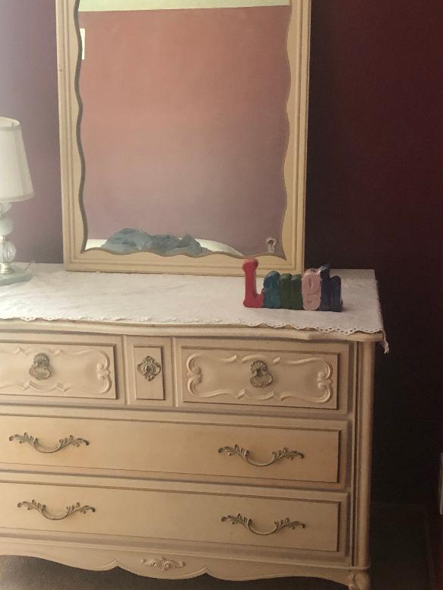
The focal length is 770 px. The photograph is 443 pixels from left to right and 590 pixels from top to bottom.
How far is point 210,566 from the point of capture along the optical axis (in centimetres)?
205

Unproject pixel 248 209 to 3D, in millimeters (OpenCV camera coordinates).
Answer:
(76, -237, 2156)

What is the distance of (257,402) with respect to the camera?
6.19 ft

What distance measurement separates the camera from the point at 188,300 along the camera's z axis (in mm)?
1975

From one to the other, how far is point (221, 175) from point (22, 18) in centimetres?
74

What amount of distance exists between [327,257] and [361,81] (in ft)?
1.64

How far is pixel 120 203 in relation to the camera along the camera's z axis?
221 centimetres

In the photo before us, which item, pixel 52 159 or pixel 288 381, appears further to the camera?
pixel 52 159

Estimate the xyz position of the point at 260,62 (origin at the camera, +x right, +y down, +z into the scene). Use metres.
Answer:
(0.10, -0.62, 2.08)

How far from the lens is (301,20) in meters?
2.03

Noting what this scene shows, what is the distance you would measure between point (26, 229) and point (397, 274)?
112 centimetres

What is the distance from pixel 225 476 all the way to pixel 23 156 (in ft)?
3.29

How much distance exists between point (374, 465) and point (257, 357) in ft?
2.69

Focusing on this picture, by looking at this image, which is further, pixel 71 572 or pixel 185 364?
pixel 71 572

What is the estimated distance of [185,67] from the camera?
2.11 metres

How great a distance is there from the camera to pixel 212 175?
215cm

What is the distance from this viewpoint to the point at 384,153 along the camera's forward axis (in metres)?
2.16

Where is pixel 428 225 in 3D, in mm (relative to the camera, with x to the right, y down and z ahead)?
(583, -195, 2202)

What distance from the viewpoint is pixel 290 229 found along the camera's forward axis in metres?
2.14

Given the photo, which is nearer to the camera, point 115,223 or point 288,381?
point 288,381

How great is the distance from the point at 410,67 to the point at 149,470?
4.17 feet
